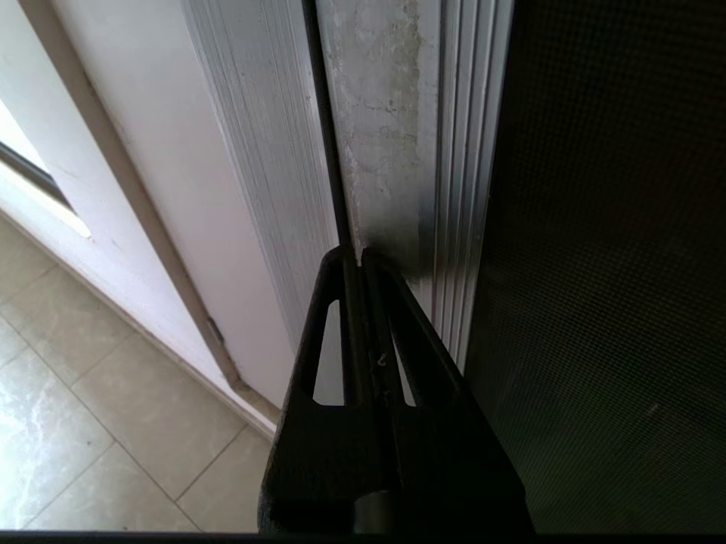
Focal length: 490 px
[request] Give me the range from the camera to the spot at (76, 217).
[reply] 129.5 centimeters.
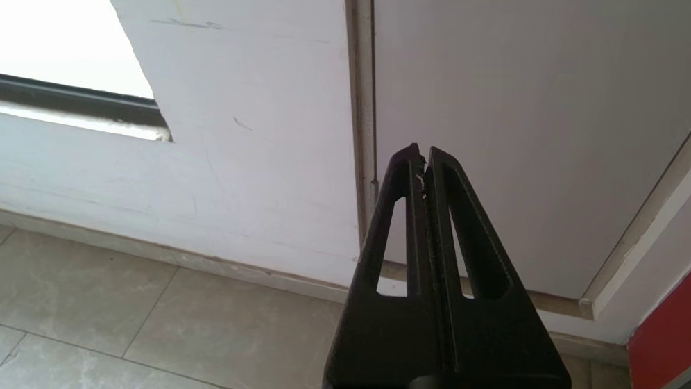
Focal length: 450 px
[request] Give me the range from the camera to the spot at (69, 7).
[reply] 88.4 centimeters.
